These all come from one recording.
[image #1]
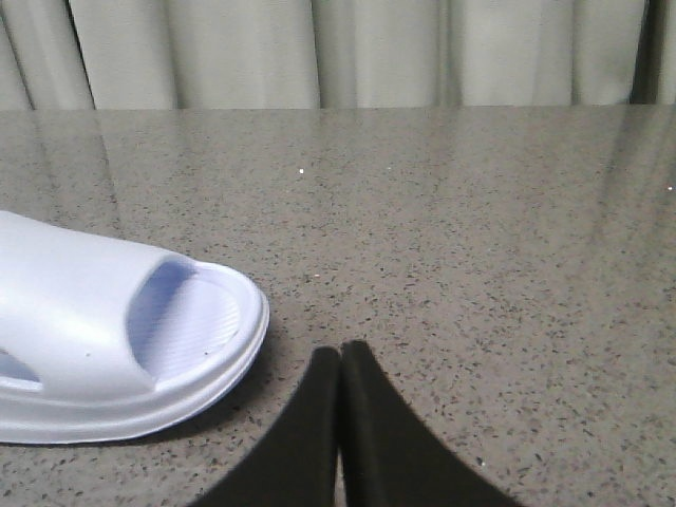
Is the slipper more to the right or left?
left
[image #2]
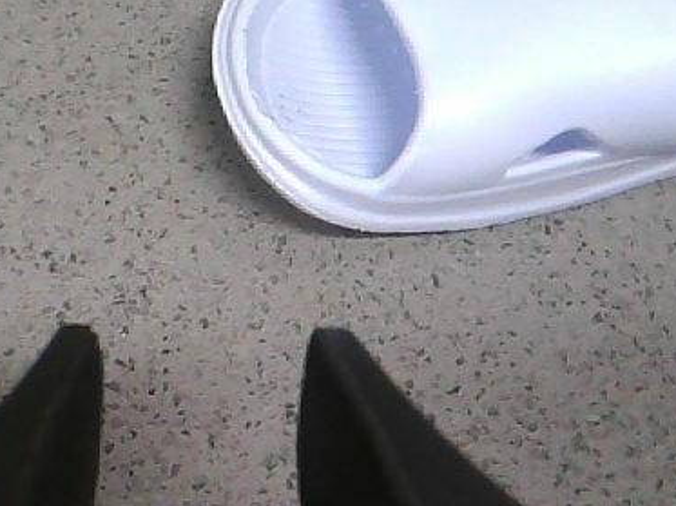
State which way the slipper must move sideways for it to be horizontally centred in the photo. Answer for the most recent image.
left
